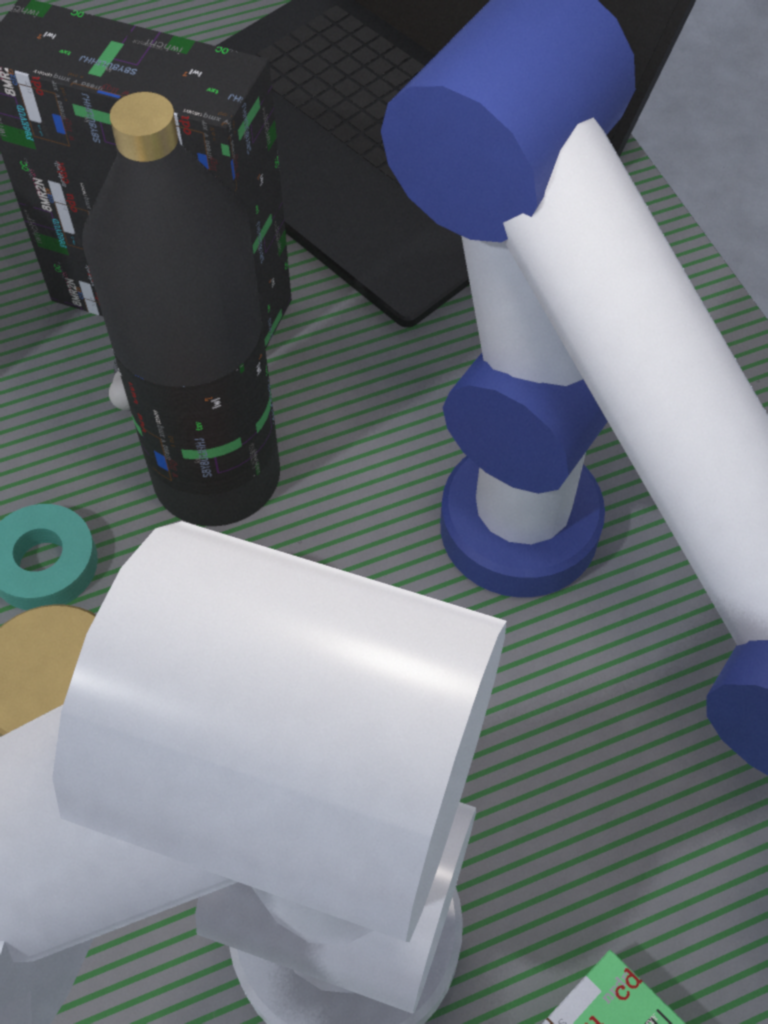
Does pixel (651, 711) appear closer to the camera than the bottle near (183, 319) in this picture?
nope

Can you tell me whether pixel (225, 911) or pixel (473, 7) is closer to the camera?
pixel (225, 911)

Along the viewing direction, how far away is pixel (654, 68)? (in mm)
939

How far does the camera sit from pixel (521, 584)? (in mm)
790

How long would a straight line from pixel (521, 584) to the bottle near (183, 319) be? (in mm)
276

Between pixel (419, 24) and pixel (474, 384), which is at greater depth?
pixel (419, 24)

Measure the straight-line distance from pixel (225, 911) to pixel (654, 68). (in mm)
695

